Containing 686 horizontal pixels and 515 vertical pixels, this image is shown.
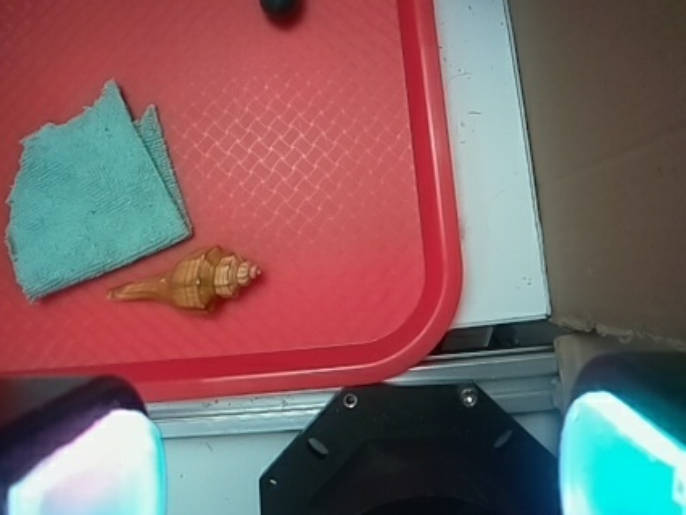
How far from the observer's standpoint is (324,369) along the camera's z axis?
0.279 metres

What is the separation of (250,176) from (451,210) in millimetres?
111

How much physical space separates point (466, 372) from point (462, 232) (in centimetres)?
7.5

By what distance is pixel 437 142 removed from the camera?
0.281m

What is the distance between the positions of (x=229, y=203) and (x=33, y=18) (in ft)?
0.529

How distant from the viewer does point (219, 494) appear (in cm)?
29.0

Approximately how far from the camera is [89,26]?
0.950ft

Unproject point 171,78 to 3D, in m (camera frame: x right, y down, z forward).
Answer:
(-0.097, -0.101, 0.290)

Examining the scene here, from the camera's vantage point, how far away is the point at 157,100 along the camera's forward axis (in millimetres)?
290

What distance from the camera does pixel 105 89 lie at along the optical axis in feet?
0.941

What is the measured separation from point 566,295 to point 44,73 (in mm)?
311

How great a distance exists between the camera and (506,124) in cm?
29.2

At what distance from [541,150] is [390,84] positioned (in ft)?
0.293

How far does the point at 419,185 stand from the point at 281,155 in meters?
0.078

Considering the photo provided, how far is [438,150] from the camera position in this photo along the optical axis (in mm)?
281

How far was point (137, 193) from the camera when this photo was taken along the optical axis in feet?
0.938

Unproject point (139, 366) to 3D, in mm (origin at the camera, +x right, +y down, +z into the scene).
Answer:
(-110, 59, 288)

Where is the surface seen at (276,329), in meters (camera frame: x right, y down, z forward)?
(-0.036, 0.039, 0.290)
